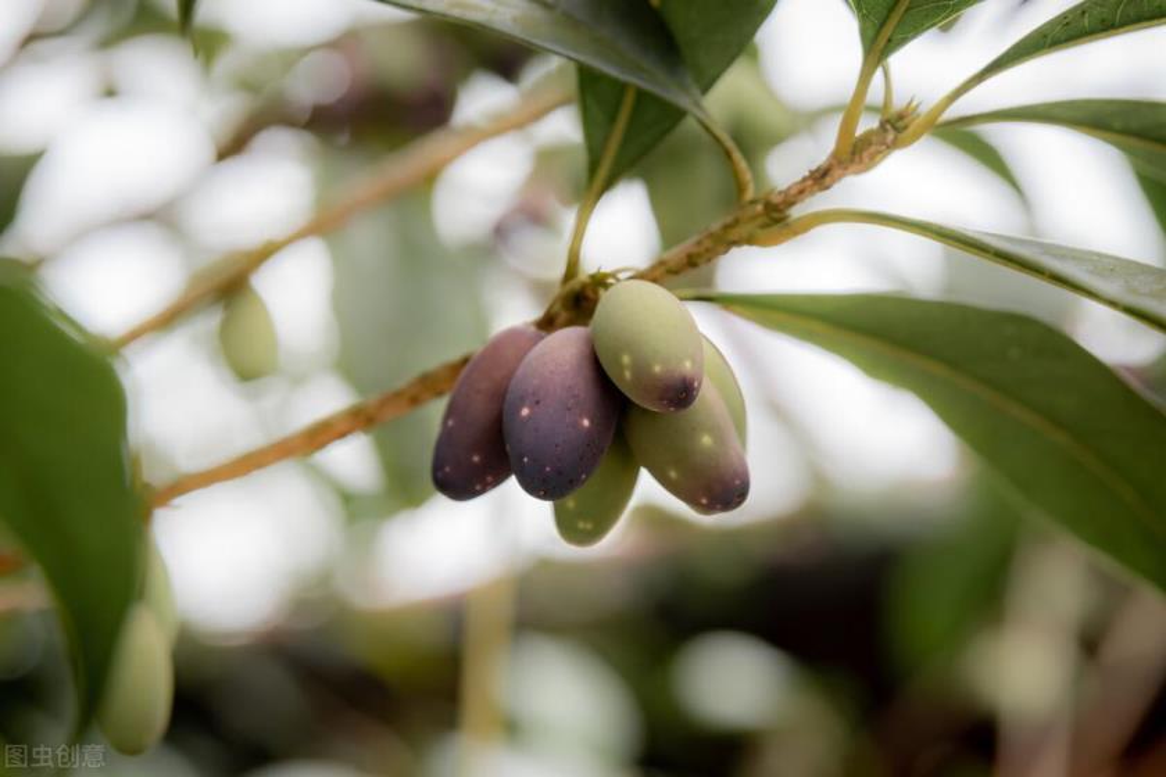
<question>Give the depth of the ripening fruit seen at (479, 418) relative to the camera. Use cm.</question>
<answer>18.3cm.</answer>
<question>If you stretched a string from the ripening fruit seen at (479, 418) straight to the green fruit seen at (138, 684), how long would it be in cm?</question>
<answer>5.7cm.</answer>
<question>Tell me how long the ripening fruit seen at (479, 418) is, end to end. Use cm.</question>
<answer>2.0cm.</answer>
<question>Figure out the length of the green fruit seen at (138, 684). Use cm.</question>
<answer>1.8cm.</answer>
